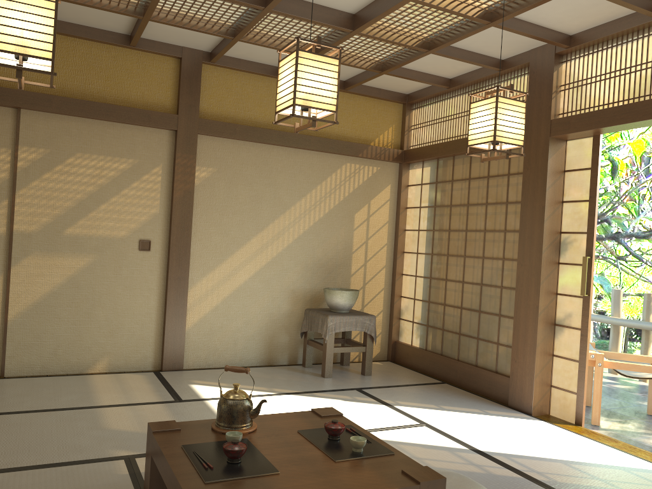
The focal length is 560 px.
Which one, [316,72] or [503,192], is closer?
[316,72]

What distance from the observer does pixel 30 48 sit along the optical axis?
201cm

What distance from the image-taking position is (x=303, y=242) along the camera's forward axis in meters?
5.88

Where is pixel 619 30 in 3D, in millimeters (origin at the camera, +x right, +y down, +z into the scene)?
(2078, -1518, 4002)

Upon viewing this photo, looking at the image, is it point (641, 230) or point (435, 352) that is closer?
point (435, 352)

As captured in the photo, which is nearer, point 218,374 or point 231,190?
point 218,374

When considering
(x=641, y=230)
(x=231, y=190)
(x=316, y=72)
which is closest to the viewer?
(x=316, y=72)

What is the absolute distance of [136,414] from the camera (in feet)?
12.8

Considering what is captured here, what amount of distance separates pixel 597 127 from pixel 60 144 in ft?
14.1

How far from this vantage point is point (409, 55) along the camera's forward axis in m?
4.91

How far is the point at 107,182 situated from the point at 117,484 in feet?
9.66

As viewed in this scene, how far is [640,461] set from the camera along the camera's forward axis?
3.59 m

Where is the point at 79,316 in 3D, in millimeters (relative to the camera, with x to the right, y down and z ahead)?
(-2155, 626, 4932)

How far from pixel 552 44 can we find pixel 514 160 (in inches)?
38.2

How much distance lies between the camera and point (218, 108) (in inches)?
214

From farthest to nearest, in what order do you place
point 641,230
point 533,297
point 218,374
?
point 641,230 > point 218,374 > point 533,297

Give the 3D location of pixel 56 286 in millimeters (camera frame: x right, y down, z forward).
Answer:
(-2314, 363, 4846)

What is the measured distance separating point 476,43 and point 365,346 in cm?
292

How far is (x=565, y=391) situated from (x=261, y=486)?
3.20 metres

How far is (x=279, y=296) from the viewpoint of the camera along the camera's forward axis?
5.78 metres

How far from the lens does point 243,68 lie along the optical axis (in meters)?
5.46

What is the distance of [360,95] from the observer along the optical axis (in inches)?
241

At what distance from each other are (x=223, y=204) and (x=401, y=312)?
7.67 ft
